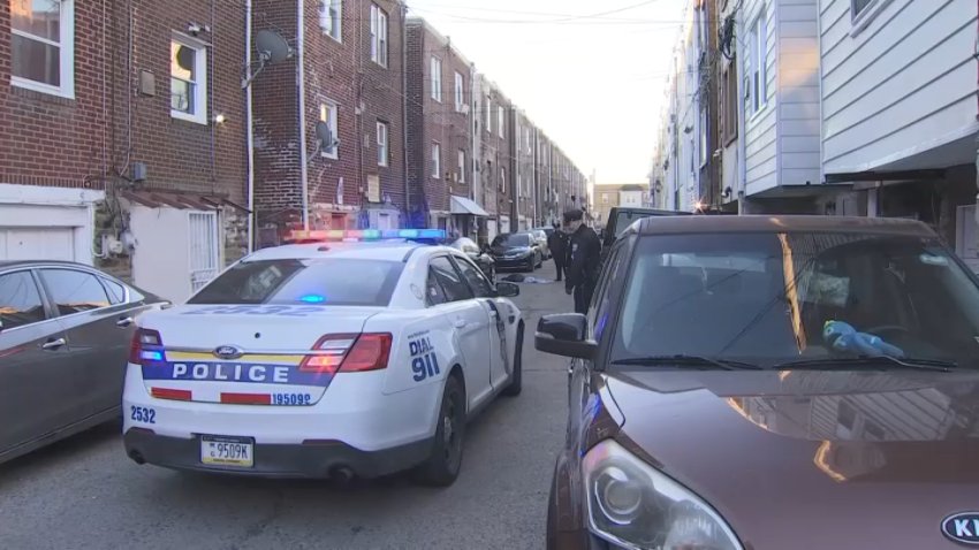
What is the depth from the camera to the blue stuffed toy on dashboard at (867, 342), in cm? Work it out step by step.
Edges: (822, 337), (902, 350)
Real size parallel to the image plane ≈ 31.9 cm
Apparent size = √((902 − 822)² + (350 − 337)²) = 81 px
Focal length ≈ 740 px
Distance from the camera = focal length × real size ÷ apparent size = 740 × 31.9 ÷ 81 = 291.4 cm
